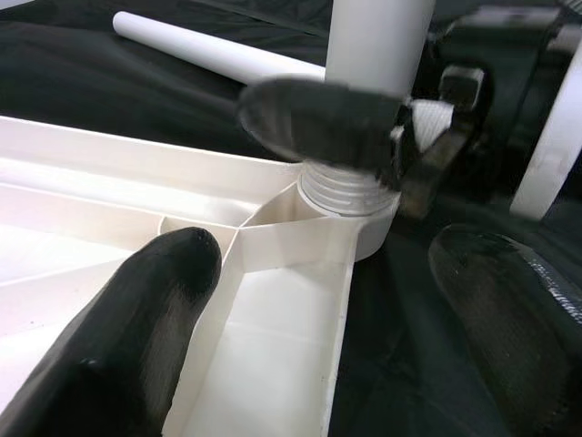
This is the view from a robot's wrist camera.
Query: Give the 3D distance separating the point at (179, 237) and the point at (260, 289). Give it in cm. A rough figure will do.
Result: about 13 cm
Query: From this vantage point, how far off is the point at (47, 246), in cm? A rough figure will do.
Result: about 23 cm
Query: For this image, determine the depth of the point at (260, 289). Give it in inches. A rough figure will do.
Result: about 9 in
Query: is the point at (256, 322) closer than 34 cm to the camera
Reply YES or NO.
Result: YES
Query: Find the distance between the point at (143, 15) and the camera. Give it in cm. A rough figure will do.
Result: about 56 cm
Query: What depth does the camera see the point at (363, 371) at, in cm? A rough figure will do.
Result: about 19 cm
